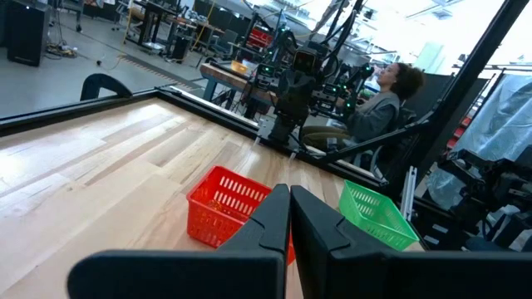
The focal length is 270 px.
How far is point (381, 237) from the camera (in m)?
0.465
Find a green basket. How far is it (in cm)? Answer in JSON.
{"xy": [368, 208], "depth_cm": 59.4}
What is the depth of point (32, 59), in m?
2.803
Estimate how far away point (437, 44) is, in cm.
416.3
